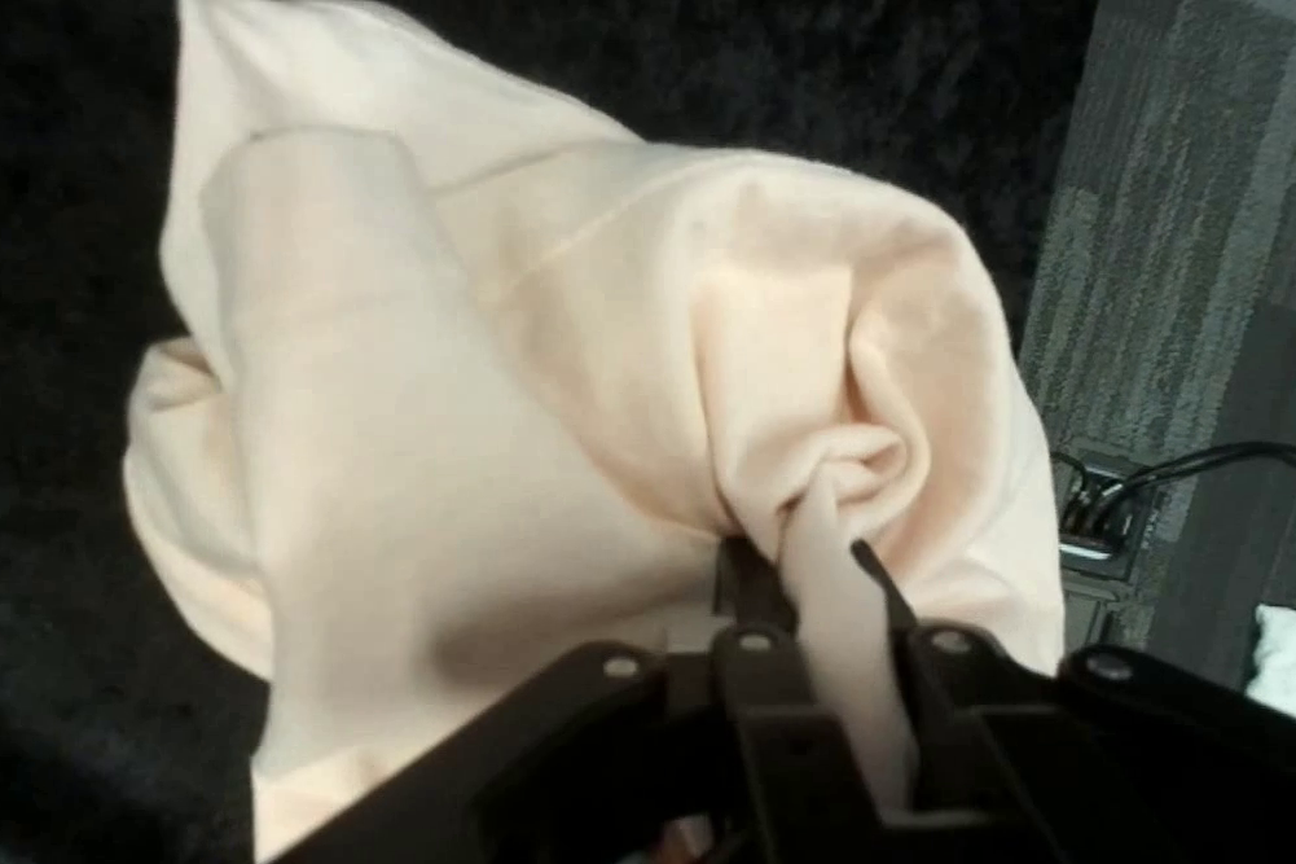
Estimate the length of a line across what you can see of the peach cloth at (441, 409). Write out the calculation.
Physical span: about 15.8 cm
Edge pixels: (132, 438), (1012, 358)
Span in the image = sqrt((1012 - 132)^2 + (438 - 358)^2) = 884 px
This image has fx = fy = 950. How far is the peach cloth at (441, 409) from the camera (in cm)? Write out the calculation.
Distance from the camera = focal length * physical span / span in the image = 950 * 15.8 / 884 = 17.0 cm
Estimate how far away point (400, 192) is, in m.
0.158
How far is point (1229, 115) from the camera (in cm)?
122.4
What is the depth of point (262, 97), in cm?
16.1
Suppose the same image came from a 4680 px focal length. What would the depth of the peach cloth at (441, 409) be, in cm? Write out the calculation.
Distance from the camera = focal length * physical span / span in the image = 4680 * 15.8 / 884 = 83.6 cm
